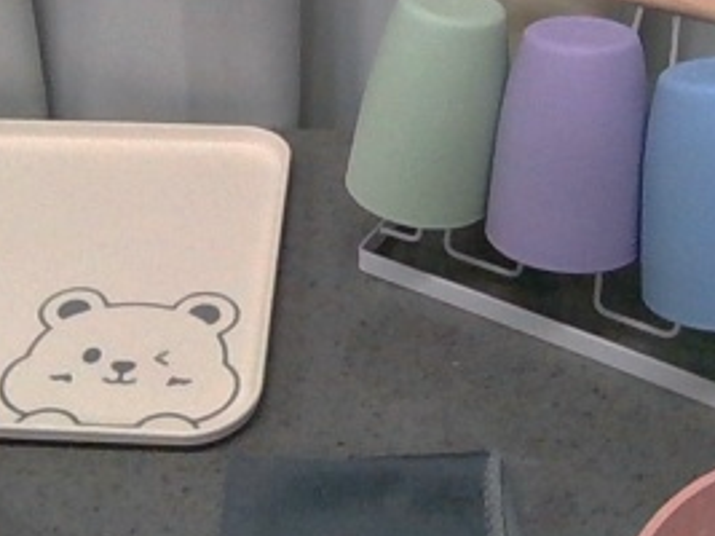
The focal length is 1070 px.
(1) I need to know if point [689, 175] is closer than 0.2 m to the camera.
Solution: no
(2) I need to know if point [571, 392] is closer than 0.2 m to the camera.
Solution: no
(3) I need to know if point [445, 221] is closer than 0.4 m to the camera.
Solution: no
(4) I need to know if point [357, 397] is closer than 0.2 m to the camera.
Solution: no
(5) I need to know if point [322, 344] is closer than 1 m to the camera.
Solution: yes
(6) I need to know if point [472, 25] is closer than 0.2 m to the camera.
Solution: no
